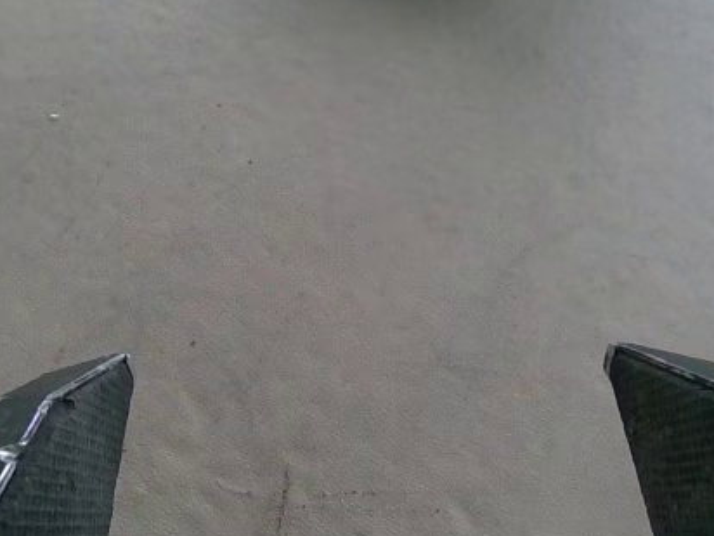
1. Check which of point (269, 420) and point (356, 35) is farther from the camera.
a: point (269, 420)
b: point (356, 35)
b: point (356, 35)
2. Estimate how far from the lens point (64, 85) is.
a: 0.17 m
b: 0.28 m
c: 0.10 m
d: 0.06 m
a: 0.17 m
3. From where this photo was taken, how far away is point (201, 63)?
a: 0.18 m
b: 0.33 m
a: 0.18 m
